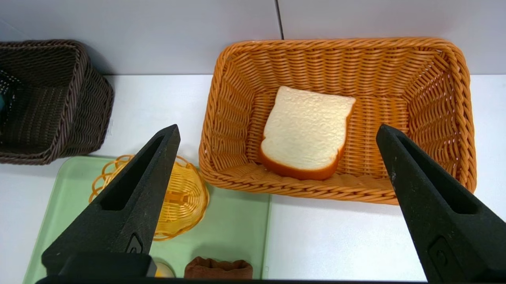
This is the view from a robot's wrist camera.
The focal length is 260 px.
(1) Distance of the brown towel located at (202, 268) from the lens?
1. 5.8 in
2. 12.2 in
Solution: 2
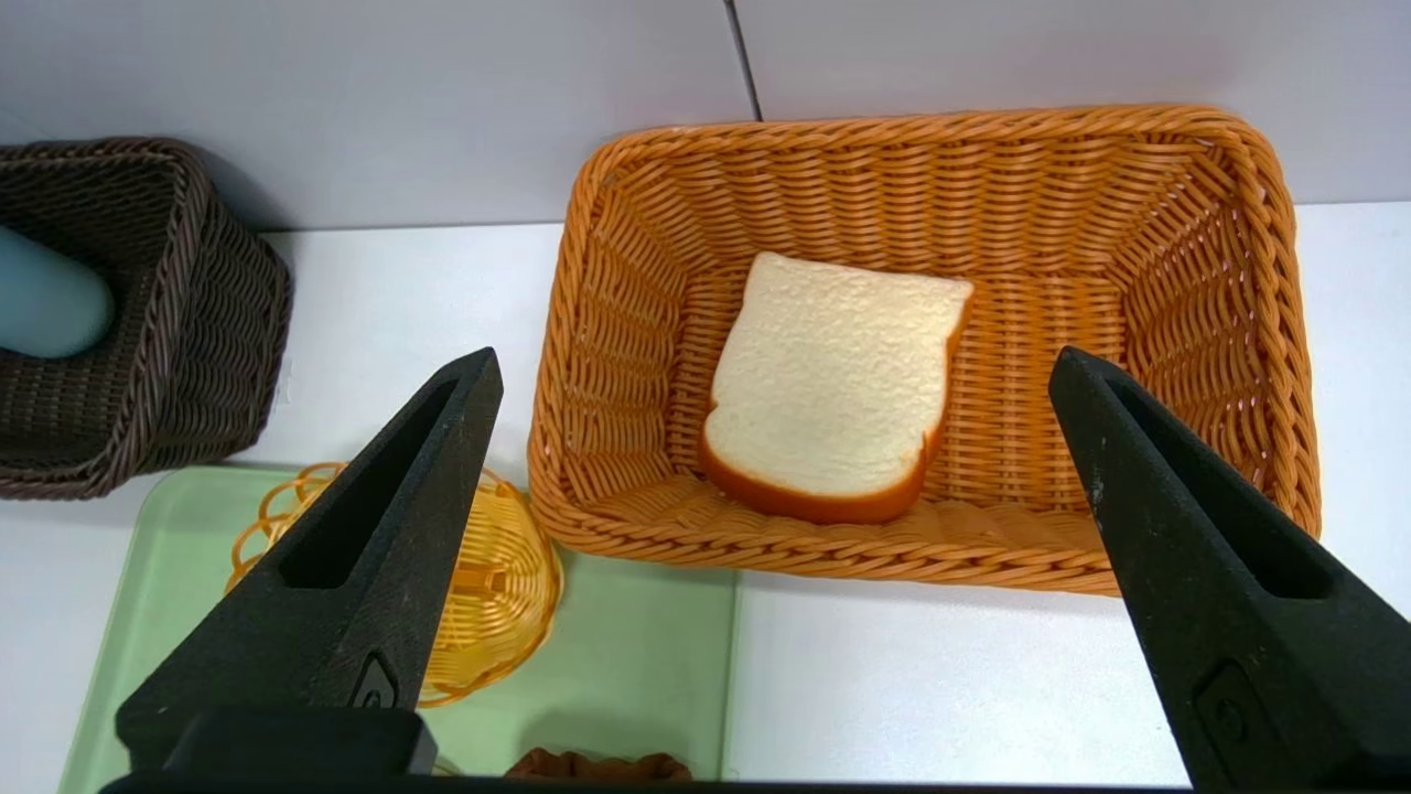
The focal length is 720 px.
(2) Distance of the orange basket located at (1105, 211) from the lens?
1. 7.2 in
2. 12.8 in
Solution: 2
